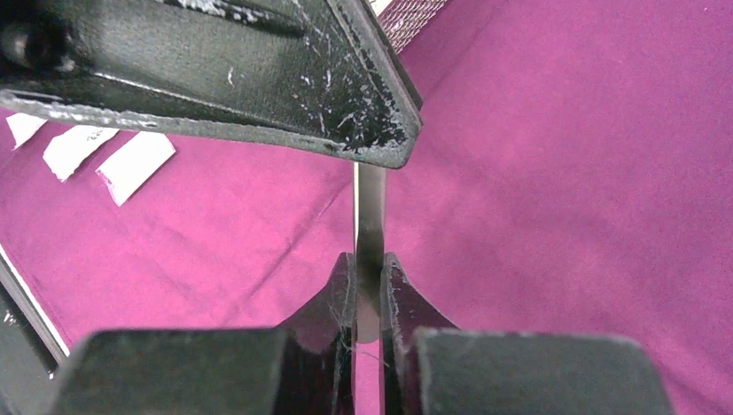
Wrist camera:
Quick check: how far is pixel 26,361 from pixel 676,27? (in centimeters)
Approximately 59.0 centimeters.

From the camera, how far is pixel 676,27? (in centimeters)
27.4 centimeters.

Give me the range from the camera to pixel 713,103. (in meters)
Roughly 0.254 meters.

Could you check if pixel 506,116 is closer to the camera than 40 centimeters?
Yes.

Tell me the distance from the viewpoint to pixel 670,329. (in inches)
The depth is 9.0 inches.

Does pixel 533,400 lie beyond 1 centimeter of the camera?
Yes.

